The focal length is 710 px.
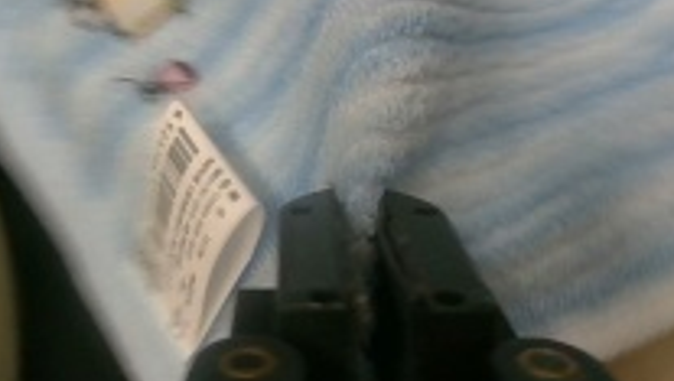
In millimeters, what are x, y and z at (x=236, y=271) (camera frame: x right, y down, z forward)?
(-21, 17, 148)

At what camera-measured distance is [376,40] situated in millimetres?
150

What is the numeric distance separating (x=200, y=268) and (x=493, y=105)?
0.071 m

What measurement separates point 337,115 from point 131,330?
6.8 cm

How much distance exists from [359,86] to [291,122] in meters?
0.021

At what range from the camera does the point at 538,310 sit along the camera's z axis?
0.424ft

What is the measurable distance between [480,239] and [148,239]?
75mm

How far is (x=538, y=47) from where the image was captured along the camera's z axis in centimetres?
15.6

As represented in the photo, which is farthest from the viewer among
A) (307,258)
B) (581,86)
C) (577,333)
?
(581,86)

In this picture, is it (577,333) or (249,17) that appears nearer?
(577,333)

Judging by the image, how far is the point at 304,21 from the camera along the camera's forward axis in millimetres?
167

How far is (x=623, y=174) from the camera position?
135 millimetres

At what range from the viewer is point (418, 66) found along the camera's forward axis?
14.7cm

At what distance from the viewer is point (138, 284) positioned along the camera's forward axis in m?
0.160

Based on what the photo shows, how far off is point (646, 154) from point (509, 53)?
0.122 ft

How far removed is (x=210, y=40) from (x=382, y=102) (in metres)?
0.052

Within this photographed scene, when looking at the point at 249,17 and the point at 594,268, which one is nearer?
the point at 594,268

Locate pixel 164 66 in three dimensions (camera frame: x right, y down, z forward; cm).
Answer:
(-4.2, -3.0, 17.0)

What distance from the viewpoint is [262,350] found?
7.4 centimetres

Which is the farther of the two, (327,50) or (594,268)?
(327,50)

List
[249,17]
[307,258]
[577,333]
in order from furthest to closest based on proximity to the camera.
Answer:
[249,17] → [577,333] → [307,258]

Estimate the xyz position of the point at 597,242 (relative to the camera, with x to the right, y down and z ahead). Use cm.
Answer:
(4.7, 1.0, 13.1)

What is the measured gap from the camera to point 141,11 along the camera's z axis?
6.87 inches
